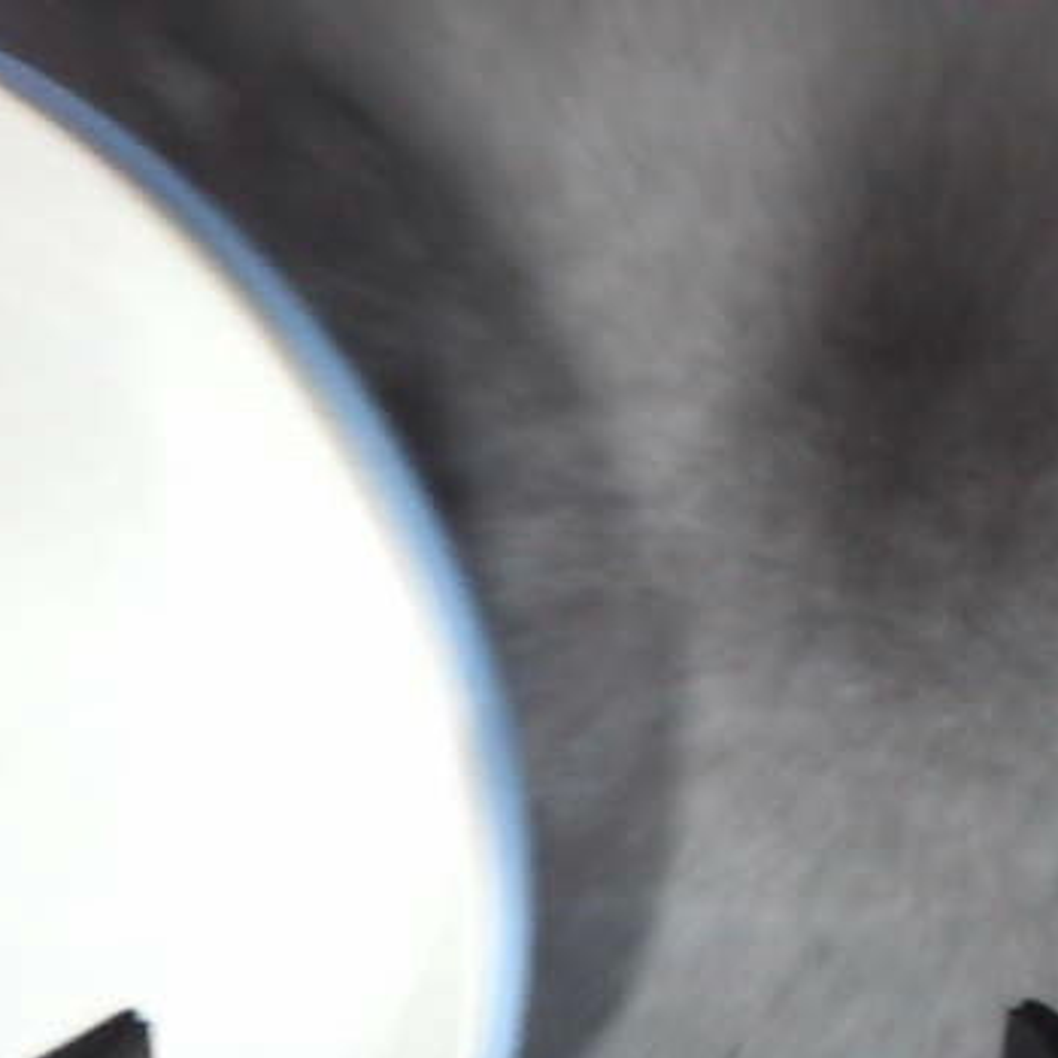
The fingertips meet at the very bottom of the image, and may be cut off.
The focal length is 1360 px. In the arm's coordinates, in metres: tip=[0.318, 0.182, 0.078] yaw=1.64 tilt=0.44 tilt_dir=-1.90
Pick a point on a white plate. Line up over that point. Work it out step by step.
White plate: at (46, 689)
Where the gripper would land: (749, 889)
Error right in the picture ≈ -0.095 m
Error up in the picture ≈ 0.020 m
Picture right, in the arm's axes = (cos(yaw), sin(yaw)) = (cos(1.64), sin(1.64)) = (-0.069, 0.998)
Picture up, in the arm's axes = (-sin(yaw), cos(yaw)) = (-0.998, -0.069)
Move = error right × picture right + error up × picture up = -0.095 × (-0.069, 0.998) + 0.020 × (-0.998, -0.069) = (-0.013, -0.096) m
Target = tip + move = (0.318, 0.182) + (-0.013, -0.096) = (0.305, 0.086) m
Length of the move = √((-0.013)² + (-0.096)²) = 0.097 m
Lined up to begin with (within 0.02 m)? 0.097 ≥ 0.02, so no
